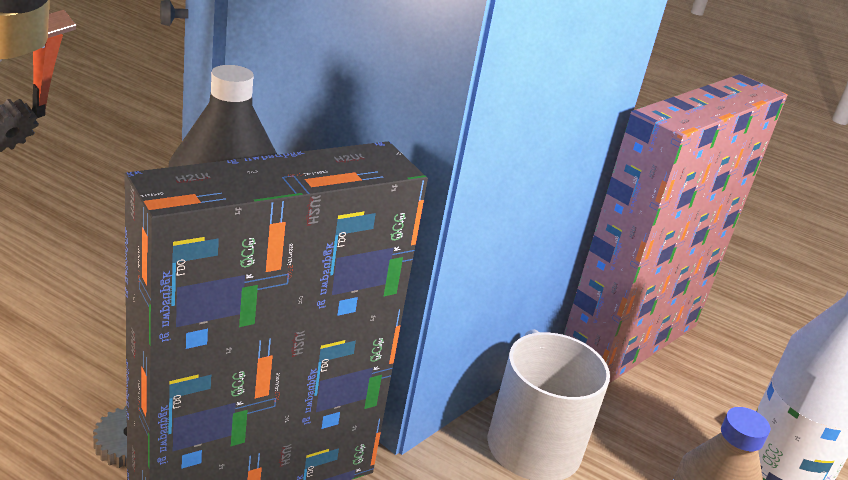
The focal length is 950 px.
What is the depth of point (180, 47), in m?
1.495
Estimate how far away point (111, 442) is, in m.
0.769
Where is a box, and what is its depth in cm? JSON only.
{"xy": [670, 217], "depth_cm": 85.6}
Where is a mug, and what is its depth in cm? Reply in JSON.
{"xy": [541, 418], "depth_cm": 79.0}
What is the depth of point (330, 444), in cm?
75.2
